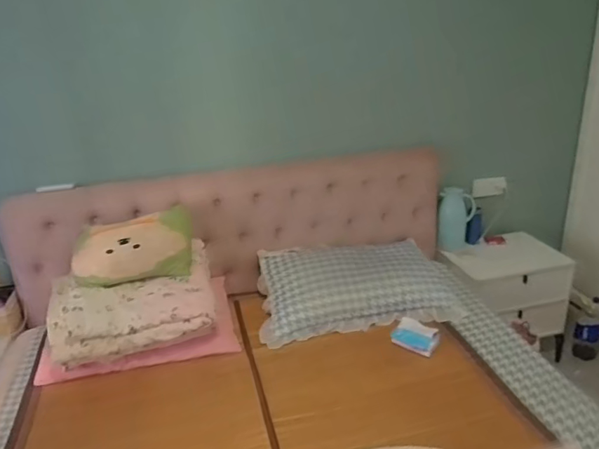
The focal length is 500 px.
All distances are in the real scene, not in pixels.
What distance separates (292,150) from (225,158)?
13.89 inches

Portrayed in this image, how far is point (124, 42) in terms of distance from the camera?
222.9 centimetres

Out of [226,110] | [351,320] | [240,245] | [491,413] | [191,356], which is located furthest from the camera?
[226,110]

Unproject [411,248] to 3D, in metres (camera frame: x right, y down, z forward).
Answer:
(0.537, 0.116, 2.392)

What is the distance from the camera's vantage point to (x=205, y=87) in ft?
7.722

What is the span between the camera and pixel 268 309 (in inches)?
79.63

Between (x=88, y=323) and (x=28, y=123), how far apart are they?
1117 millimetres

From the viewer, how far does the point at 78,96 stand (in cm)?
227.7

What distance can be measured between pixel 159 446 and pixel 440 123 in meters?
1.862

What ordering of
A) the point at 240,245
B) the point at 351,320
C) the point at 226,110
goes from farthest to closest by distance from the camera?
the point at 226,110, the point at 240,245, the point at 351,320

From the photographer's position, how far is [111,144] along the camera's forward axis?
7.762ft

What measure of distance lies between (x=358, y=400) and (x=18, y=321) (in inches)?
53.71

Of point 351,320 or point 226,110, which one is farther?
point 226,110

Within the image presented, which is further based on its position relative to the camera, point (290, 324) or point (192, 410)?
point (290, 324)

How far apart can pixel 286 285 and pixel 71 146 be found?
1230mm

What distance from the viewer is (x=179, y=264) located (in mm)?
1833

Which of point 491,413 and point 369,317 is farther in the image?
point 369,317

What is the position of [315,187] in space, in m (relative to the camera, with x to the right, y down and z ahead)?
(0.073, -0.163, 2.204)

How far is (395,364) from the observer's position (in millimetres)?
1746

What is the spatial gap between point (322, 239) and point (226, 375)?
0.802 m

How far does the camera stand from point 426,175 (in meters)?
2.319

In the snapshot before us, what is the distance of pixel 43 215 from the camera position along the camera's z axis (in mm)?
1877

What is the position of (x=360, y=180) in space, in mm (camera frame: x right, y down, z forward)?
(276, -199, 2262)
